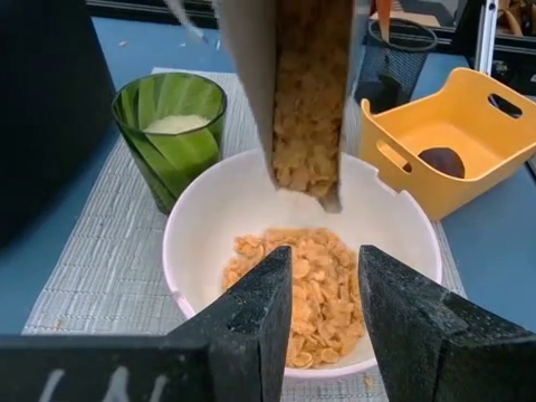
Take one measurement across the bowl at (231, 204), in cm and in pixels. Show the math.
True size ≈ 18.3 cm
Edges: (163, 242), (419, 205)
Size in pixels = sqrt((419 - 163)^2 + (242 - 205)^2) = 259 px
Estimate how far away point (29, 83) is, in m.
0.29
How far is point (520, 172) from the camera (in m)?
0.45
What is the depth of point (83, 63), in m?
0.34
